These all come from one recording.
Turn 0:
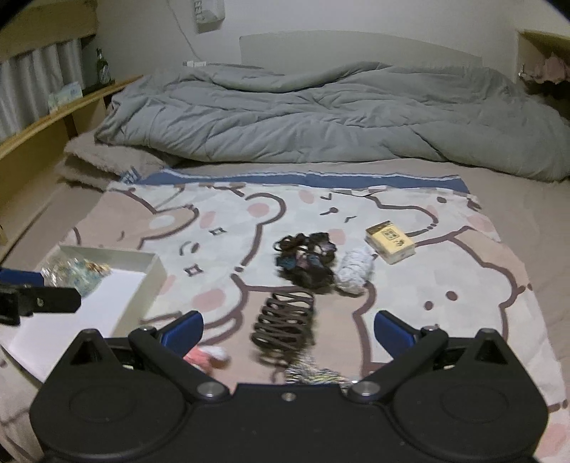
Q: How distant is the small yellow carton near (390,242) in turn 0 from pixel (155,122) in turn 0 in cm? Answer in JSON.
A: {"estimate_cm": 71.9}
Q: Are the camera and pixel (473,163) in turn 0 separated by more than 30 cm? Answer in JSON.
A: {"estimate": true}
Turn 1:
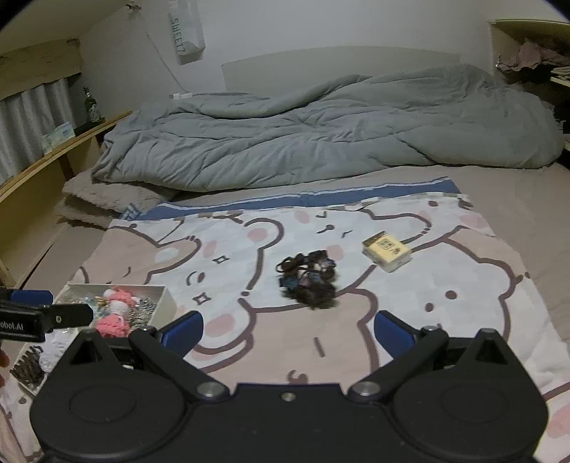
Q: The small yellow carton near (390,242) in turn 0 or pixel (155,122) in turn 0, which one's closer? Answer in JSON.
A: {"estimate": "small yellow carton near (390,242) in turn 0"}
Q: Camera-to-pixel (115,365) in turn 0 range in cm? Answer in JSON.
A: {"estimate_cm": 5.6}
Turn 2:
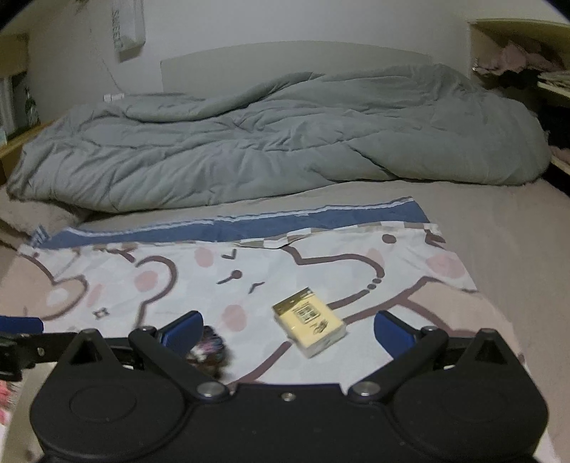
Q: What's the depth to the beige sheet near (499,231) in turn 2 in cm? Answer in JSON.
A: {"estimate_cm": 41.3}
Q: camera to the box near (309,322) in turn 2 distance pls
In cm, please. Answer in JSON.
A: {"estimate_cm": 27.7}
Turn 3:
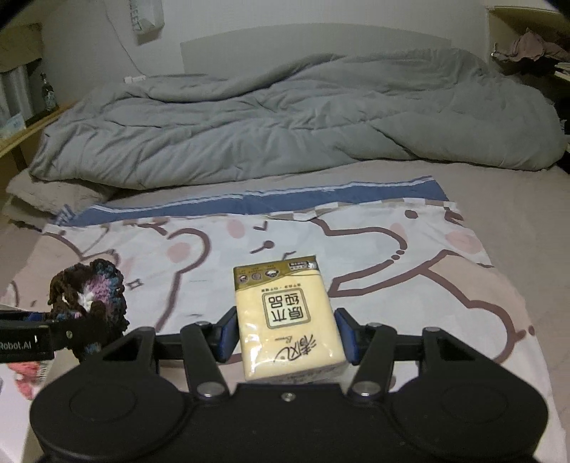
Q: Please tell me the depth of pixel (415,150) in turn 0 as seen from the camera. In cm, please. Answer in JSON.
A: {"estimate_cm": 66.9}
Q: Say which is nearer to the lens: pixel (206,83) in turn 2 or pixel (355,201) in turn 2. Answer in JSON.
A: {"estimate": "pixel (355,201) in turn 2"}
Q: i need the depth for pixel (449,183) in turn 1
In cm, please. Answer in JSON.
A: {"estimate_cm": 58.8}
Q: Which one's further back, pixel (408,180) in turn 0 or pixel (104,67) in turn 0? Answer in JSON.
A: {"estimate": "pixel (104,67) in turn 0"}
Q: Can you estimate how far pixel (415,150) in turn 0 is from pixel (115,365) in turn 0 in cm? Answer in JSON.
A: {"estimate_cm": 79.8}
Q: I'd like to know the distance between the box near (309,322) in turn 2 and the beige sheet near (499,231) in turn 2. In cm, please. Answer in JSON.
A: {"estimate_cm": 43.7}
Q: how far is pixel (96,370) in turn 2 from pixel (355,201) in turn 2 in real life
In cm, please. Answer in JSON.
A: {"estimate_cm": 53.1}
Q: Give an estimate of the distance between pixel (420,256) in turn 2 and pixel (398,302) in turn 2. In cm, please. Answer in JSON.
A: {"estimate_cm": 9.6}
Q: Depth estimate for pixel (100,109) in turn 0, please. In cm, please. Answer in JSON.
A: {"estimate_cm": 83.3}
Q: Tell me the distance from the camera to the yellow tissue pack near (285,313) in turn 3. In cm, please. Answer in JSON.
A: {"estimate_cm": 12.0}
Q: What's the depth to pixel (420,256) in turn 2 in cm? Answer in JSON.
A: {"estimate_cm": 35.7}
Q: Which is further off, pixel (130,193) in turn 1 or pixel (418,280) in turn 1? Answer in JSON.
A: {"estimate": "pixel (130,193) in turn 1"}
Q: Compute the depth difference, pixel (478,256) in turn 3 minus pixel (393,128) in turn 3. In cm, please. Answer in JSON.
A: {"estimate_cm": -24.4}
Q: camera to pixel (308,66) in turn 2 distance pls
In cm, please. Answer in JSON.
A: {"estimate_cm": 85.3}
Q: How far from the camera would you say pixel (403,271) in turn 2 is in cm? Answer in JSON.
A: {"estimate_cm": 34.1}
